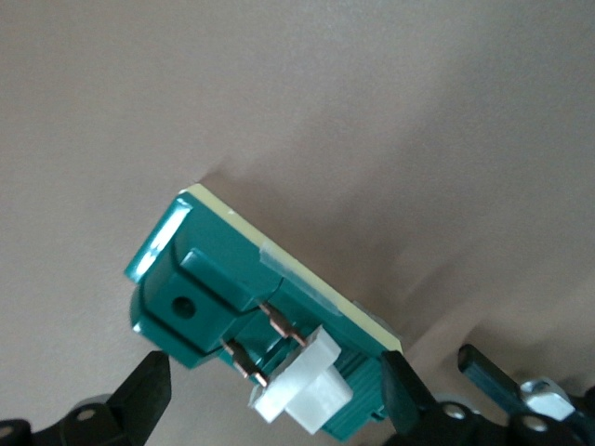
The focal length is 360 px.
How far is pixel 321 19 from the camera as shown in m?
0.139

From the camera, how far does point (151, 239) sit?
0.142m

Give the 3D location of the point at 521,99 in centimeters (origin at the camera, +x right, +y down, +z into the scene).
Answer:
(8.7, -4.9, 14.0)

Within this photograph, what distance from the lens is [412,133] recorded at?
14.7 centimetres

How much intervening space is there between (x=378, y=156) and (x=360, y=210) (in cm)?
2.4

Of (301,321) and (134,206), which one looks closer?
(301,321)

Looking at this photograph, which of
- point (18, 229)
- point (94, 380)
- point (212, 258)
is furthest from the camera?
point (94, 380)

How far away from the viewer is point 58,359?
0.642 feet

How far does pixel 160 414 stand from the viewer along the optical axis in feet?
0.456

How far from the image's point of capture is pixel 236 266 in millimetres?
128

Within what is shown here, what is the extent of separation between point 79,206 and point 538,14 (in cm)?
20.9

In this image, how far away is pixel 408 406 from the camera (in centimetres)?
11.4

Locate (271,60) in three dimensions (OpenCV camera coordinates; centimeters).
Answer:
(-1.1, -6.6, 14.5)

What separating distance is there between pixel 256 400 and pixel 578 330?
0.148 meters

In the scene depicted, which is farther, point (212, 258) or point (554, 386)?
point (554, 386)

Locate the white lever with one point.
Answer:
(303, 390)

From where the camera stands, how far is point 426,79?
14.1cm

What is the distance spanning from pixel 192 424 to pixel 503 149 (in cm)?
20.8
